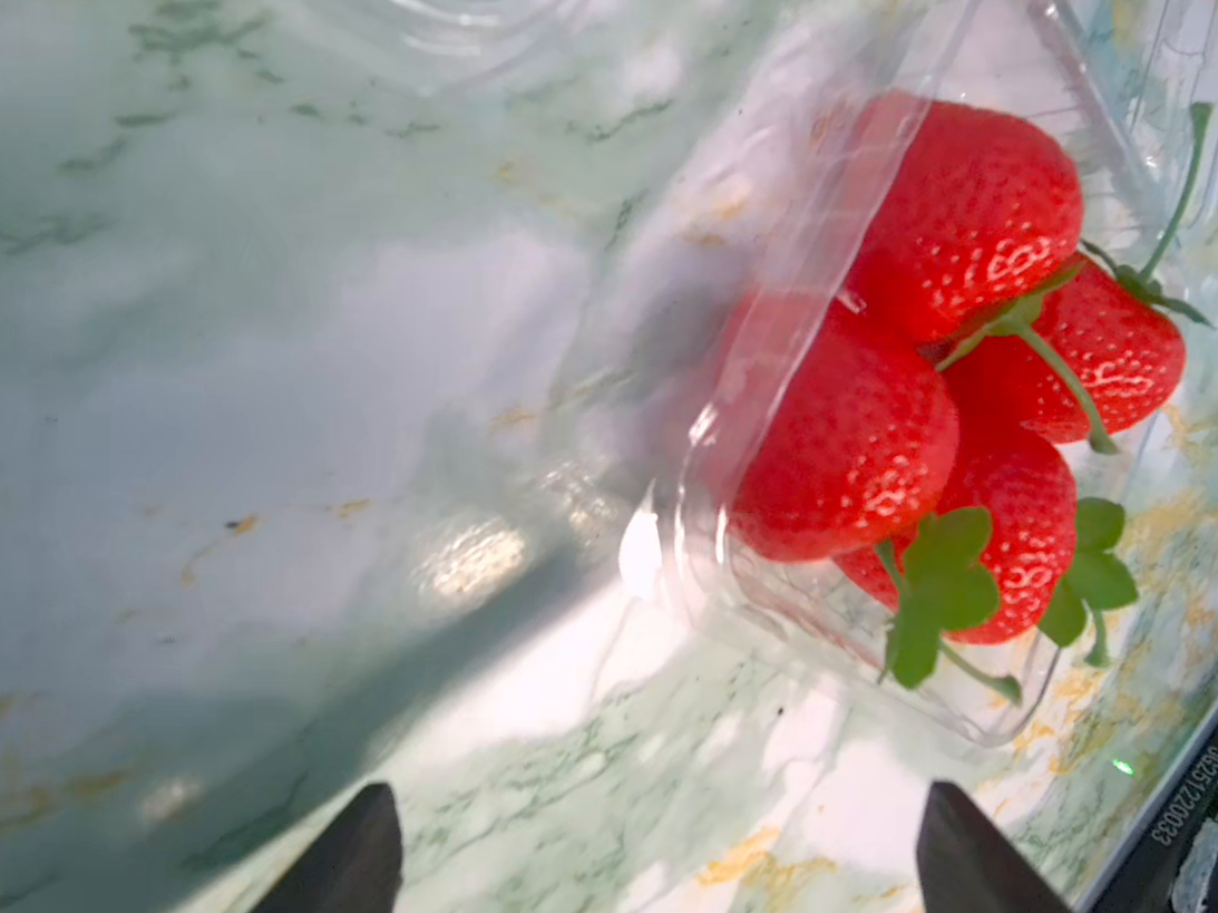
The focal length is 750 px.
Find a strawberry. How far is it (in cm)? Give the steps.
Position in the image: (977, 220)
Endpoints: (887, 191), (1052, 273)
Span in the image = √((1052 − 887)² + (273 − 191)²) = 184 px
True span ≈ 2.9 cm
Distance = focal length × true span ÷ span in the image = 750 × 2.9 ÷ 184 = 11.8 cm
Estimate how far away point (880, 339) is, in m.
0.118
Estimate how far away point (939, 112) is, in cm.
12.6
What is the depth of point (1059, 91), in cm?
17.2
